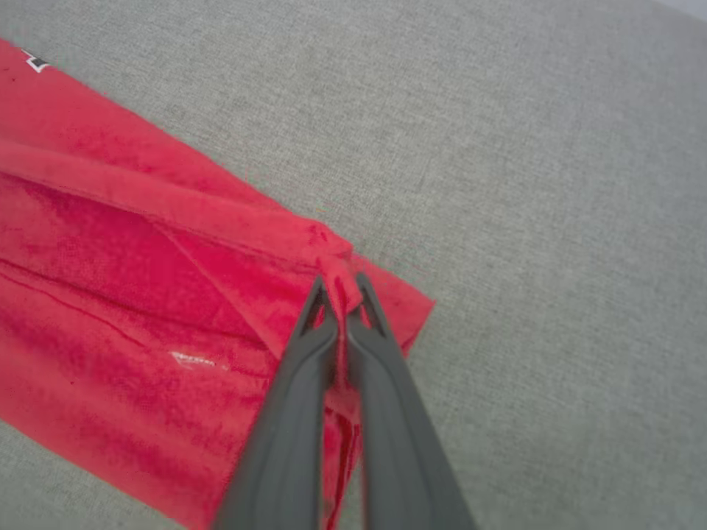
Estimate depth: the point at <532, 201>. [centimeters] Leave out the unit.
18.6
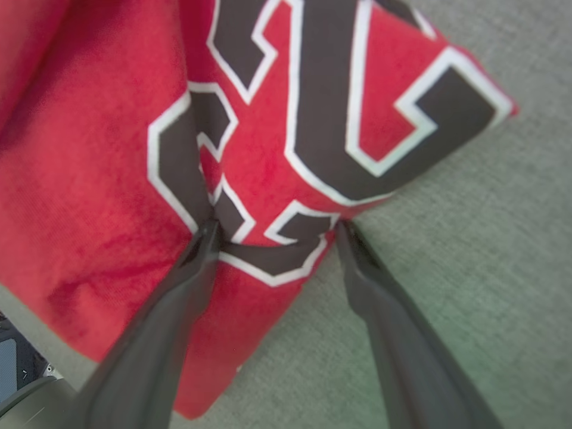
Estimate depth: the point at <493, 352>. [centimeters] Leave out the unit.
8.0
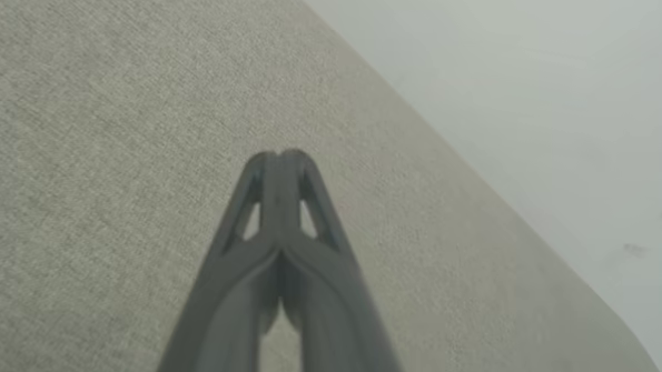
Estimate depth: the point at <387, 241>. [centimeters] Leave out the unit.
32.3
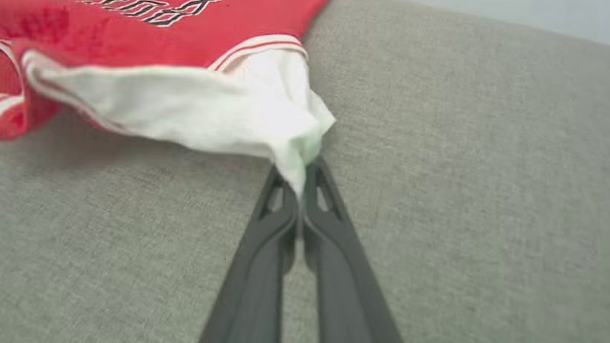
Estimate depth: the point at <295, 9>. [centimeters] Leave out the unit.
27.7
